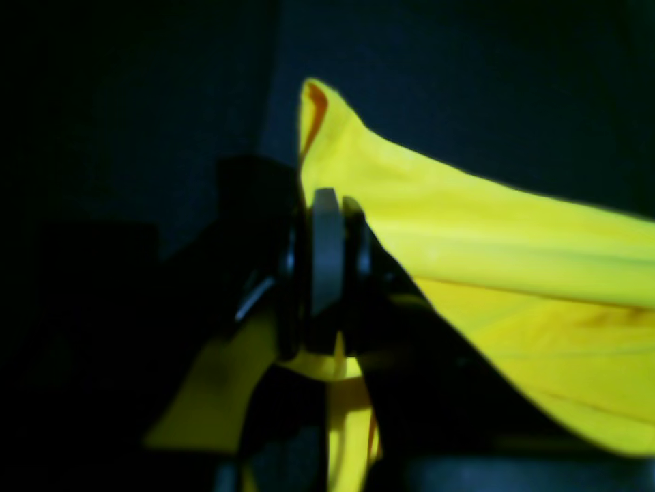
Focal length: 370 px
Along the optical axis, the surface at (499, 117) is offset behind the surface at (79, 171) by 6 centimeters.
Relative to the camera, the surface at (121, 136) sits at a depth of 18 centimeters.
From the look of it, the surface at (83, 106) is 18 centimeters from the camera.
